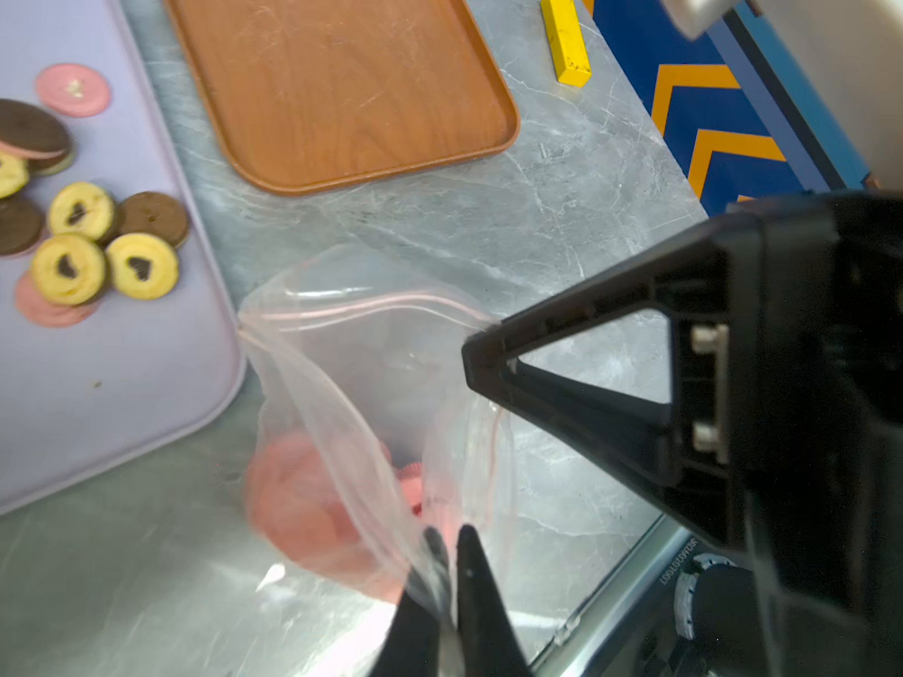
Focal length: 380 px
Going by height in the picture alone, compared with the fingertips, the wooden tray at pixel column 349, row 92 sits higher.
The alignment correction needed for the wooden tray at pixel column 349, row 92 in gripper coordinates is 0.073 m to the left and 0.108 m up.
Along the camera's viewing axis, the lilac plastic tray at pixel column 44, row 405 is 0.172 m out.
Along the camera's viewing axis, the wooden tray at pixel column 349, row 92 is 0.270 m out.
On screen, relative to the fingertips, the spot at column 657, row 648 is lower.
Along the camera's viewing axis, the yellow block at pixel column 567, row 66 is 0.348 m out.
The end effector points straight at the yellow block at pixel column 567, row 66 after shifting 0.106 m to the right and 0.135 m up.
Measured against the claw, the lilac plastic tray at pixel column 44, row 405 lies left.
